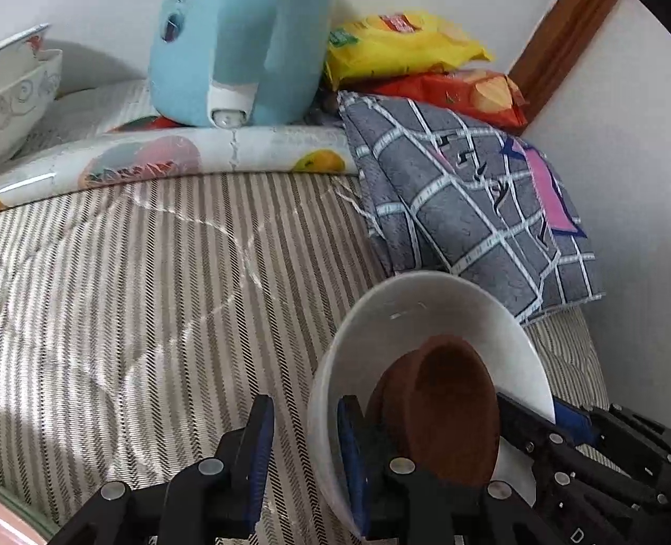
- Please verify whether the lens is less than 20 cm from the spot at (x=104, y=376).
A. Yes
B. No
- A
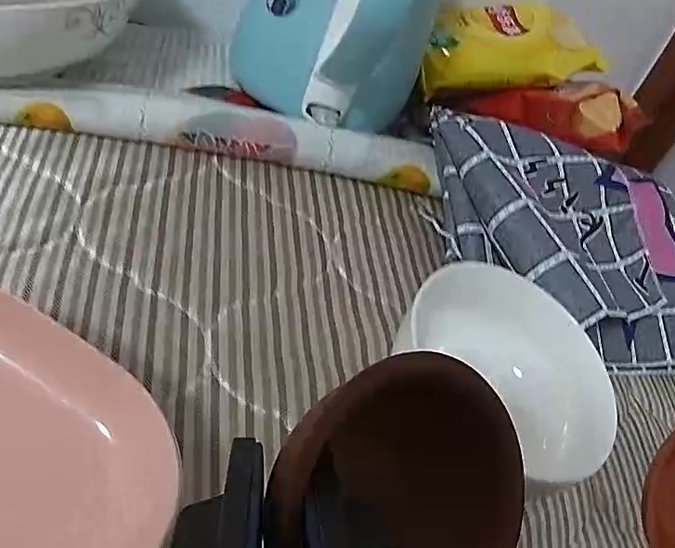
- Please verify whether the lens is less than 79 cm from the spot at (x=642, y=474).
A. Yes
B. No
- A
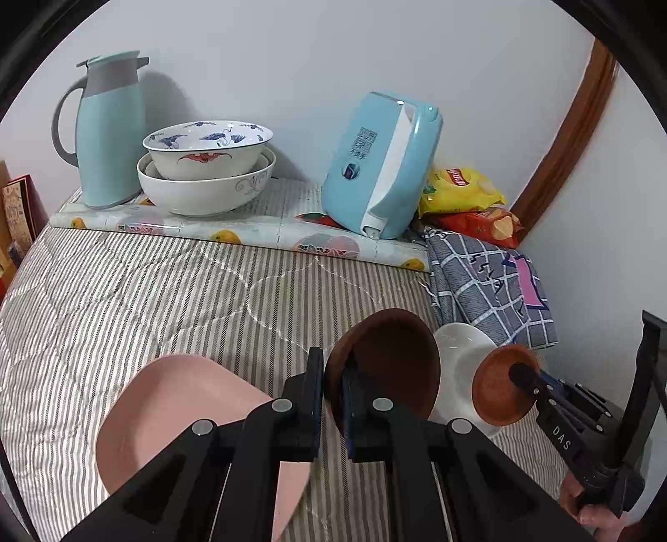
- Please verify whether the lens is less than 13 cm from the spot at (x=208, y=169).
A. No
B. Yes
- A
